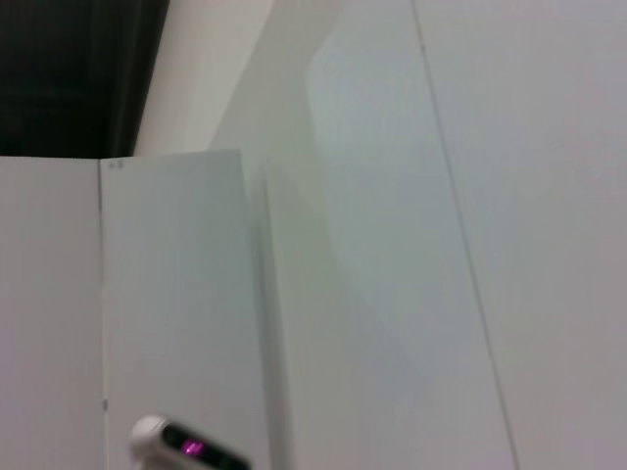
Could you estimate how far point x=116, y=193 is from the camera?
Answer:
About 1.47 m
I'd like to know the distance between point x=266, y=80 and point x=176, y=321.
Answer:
About 0.62 m
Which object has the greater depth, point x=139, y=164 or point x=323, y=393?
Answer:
Point x=139, y=164
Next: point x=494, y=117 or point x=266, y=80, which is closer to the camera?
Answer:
Point x=494, y=117
